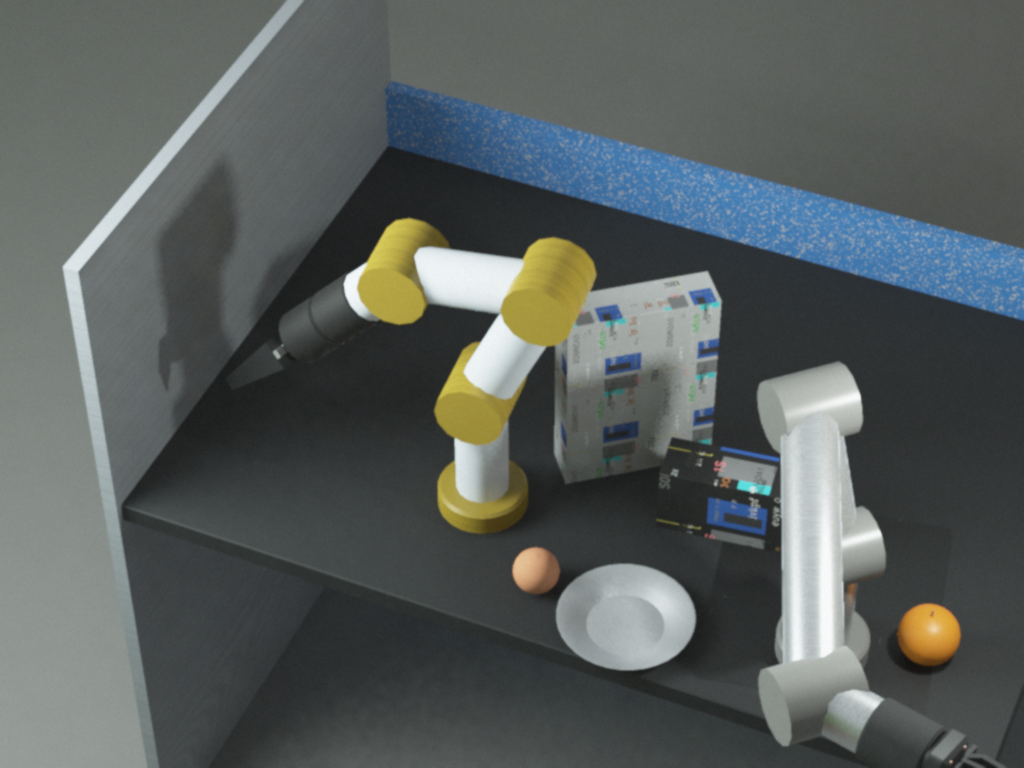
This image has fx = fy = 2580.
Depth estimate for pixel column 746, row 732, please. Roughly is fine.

Pixel column 746, row 732 sits about 13 ft away.

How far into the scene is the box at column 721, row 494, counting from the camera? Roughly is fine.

10 ft, roughly.

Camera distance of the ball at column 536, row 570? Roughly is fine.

10 ft from the camera.

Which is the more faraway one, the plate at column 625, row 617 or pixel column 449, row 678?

pixel column 449, row 678

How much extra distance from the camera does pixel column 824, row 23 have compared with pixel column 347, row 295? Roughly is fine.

Pixel column 824, row 23 is farther by 7 ft.

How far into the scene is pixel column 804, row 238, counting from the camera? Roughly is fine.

Close to 12 ft.

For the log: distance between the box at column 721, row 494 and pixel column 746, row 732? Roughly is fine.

roughly 3 ft

